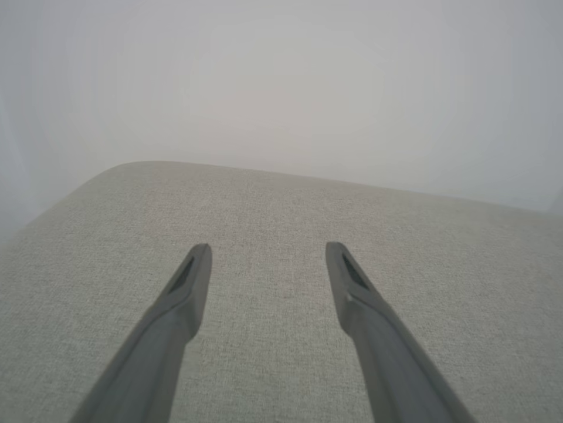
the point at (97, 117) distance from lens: 63 cm
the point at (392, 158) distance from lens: 68 cm
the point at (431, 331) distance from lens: 23 cm
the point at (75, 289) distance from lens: 24 cm
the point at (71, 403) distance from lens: 17 cm
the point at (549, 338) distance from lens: 24 cm
